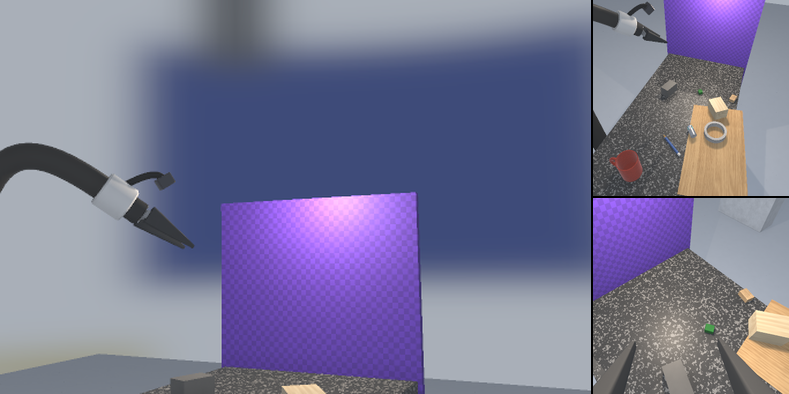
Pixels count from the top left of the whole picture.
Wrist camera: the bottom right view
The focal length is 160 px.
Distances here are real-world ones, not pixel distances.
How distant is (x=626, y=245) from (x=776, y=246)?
6.559 feet

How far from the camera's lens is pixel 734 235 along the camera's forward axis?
208.4 centimetres

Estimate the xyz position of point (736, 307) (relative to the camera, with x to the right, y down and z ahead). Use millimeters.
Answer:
(139, 36, 508)

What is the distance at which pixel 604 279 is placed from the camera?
0.461 meters

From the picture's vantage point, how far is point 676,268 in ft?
1.928

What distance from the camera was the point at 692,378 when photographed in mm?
376

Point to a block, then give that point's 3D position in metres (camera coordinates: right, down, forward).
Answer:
(677,381), at (-0.029, 0.180, 0.327)

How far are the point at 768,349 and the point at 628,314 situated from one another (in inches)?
15.79

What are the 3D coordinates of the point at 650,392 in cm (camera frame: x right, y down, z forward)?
(-9.5, 22.3, 34.9)

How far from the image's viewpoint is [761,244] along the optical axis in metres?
2.007

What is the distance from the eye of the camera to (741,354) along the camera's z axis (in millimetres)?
420

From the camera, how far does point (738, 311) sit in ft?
1.635

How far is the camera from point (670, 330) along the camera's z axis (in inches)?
17.45
